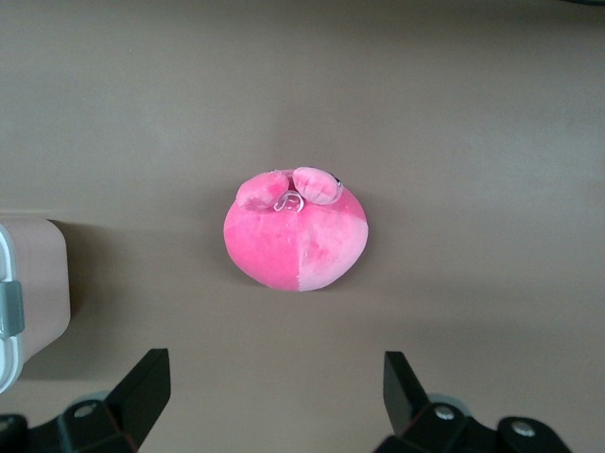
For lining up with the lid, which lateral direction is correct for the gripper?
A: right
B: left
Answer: B
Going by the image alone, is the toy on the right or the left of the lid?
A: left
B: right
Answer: B
